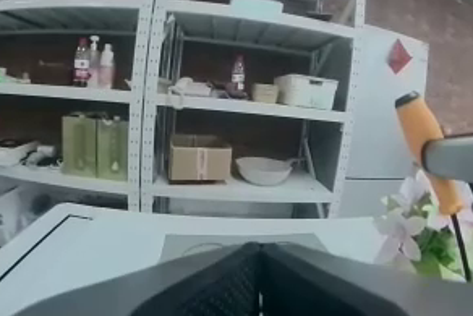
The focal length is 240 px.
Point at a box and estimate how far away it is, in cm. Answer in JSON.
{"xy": [200, 158], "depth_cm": 109.1}
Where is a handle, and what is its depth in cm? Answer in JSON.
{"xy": [418, 123], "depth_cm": 15.4}
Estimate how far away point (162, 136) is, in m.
1.573
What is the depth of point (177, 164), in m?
1.061
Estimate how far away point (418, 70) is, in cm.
124.0
